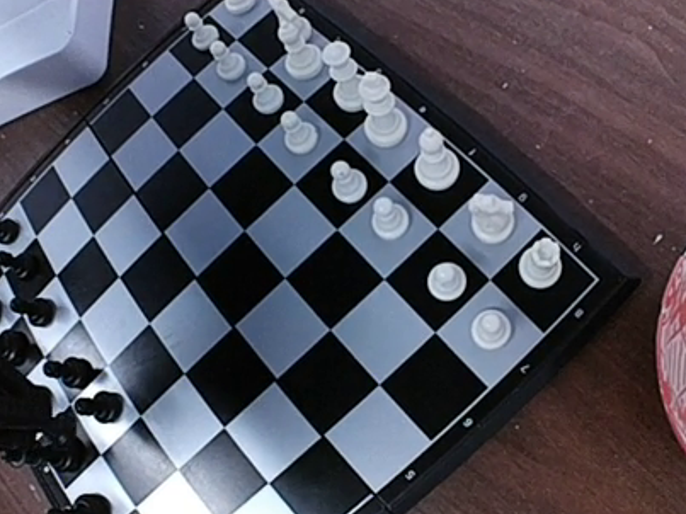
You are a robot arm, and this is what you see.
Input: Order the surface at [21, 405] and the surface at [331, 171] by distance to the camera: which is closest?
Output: surface at [21, 405]
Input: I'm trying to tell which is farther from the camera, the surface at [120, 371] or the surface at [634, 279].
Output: surface at [120, 371]
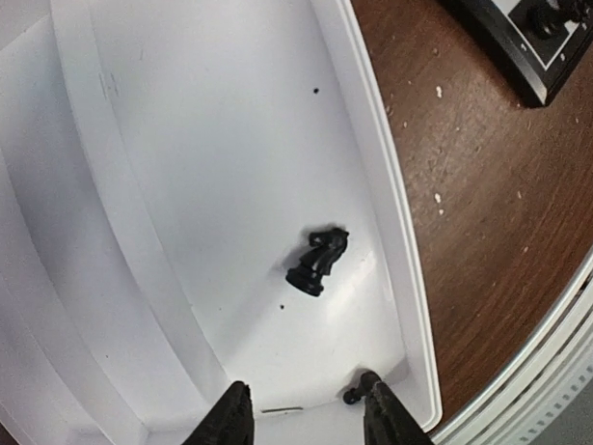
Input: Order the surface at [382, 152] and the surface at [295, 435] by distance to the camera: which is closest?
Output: surface at [382, 152]
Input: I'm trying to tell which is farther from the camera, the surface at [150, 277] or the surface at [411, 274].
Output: surface at [150, 277]
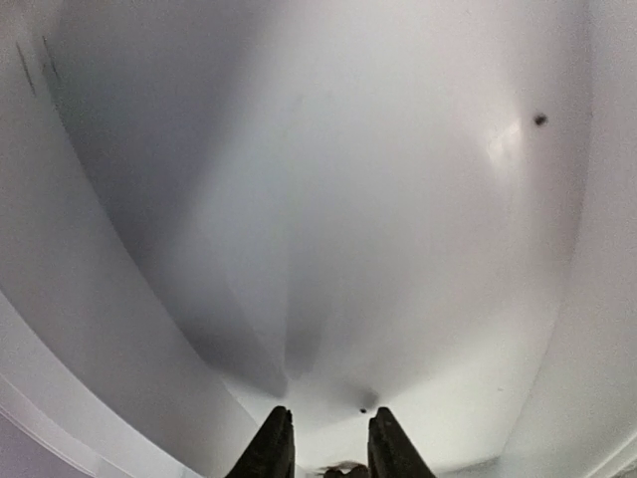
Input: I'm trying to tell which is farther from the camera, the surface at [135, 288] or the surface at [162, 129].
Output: surface at [135, 288]
